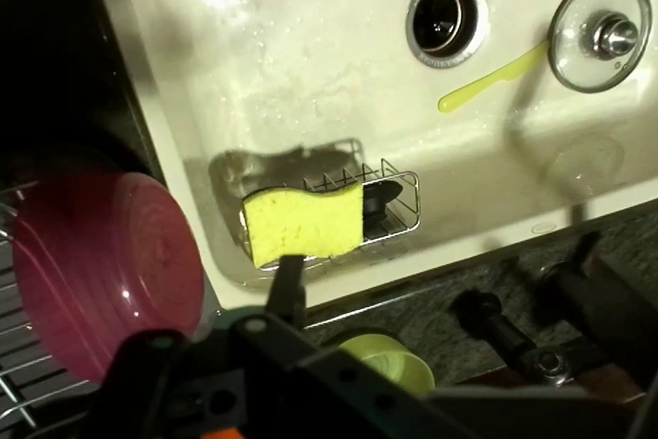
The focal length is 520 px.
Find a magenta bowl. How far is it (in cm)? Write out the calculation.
Location: (106, 266)
Endpoints: (23, 305), (187, 223)
Size in the image = sqrt((187 - 23)**2 + (305 - 223)**2) = 183 px
Actual size ~ 9.2 cm
Depth = focal length * actual size / size in the image = 520 * 9.2 / 183 = 26.1 cm
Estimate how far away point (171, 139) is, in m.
0.419
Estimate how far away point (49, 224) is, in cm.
25.0
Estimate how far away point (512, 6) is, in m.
0.660
